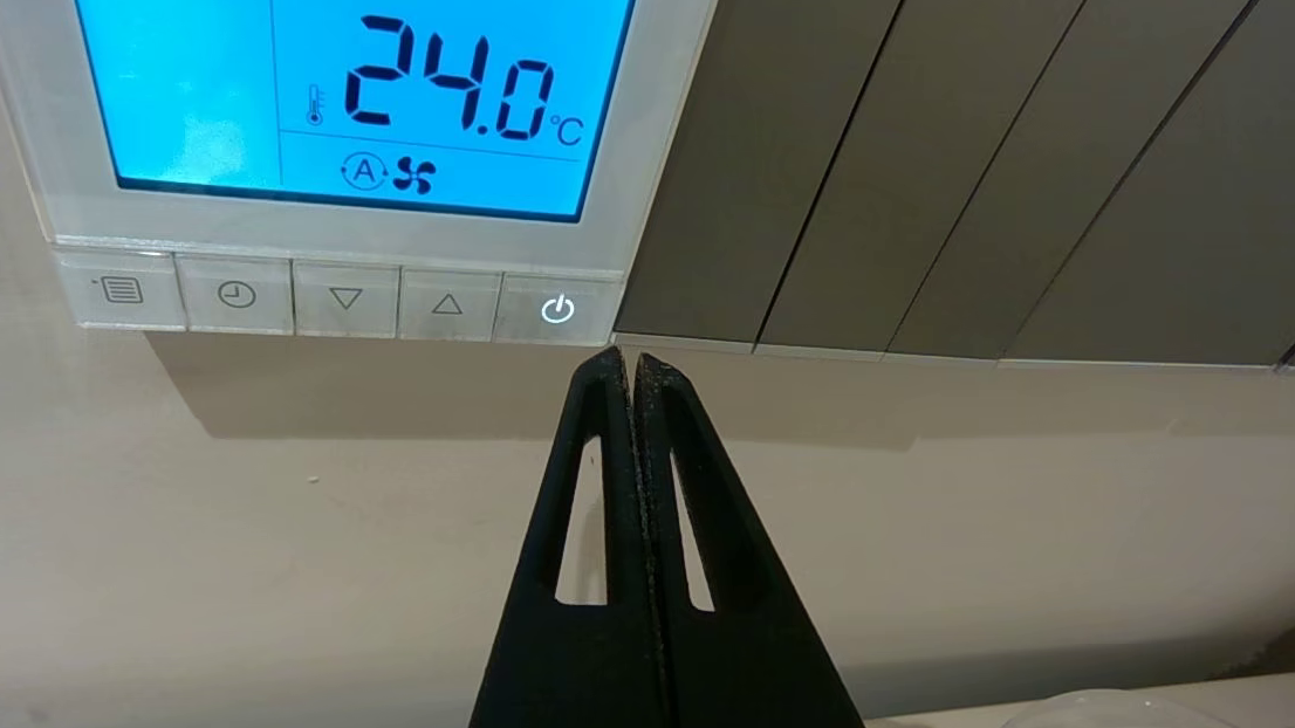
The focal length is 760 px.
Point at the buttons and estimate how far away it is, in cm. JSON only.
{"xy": [344, 299], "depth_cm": 12.3}
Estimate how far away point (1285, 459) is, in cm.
24.8
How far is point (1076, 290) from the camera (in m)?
0.153
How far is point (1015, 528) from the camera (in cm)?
25.1
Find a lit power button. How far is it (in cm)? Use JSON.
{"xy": [557, 311], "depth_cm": 13.2}
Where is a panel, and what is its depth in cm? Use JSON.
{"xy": [52, 146], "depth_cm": 9.9}
